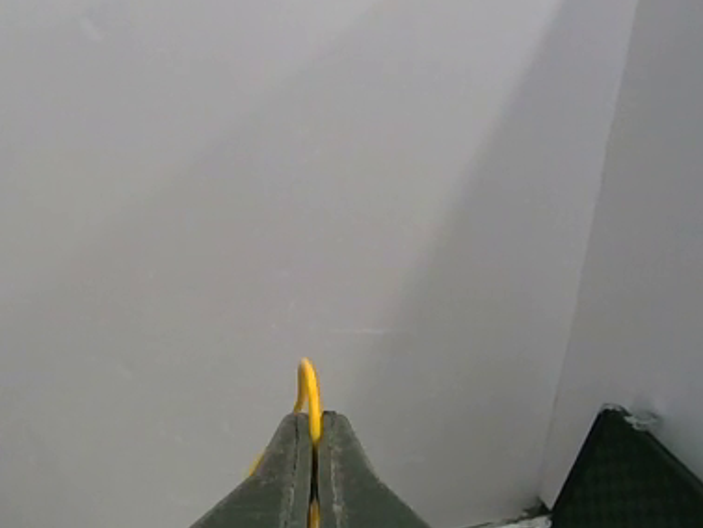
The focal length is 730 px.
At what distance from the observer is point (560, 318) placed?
1028 mm

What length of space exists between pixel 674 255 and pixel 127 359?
646 millimetres

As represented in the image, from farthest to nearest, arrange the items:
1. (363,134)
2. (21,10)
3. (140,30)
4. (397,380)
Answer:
(397,380) > (363,134) > (140,30) > (21,10)

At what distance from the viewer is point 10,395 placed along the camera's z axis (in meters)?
0.766

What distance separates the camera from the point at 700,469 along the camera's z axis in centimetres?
85.0

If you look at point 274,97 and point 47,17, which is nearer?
point 47,17

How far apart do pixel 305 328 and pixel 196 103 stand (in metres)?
0.292

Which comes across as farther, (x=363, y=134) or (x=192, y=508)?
(x=192, y=508)

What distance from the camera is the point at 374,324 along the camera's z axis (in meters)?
0.912

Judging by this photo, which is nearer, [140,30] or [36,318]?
[140,30]

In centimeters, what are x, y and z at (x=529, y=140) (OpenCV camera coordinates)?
(21.2, -14.7, 90.3)

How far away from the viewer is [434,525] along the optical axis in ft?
3.559

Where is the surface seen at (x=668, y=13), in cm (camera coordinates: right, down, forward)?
(36.0, -28.2, 87.0)

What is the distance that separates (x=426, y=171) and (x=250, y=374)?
31.7 centimetres

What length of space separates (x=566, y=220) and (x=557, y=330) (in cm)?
16.3

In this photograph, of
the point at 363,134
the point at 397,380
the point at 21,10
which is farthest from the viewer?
the point at 397,380

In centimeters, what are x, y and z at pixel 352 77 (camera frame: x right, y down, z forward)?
(0.0, -19.5, 79.1)

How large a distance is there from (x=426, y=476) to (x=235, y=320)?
398 mm

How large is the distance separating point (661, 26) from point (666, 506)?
0.552m

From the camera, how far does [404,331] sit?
3.065 ft

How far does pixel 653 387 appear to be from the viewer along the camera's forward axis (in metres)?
0.914

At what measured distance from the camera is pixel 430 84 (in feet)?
2.719

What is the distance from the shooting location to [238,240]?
31.76 inches
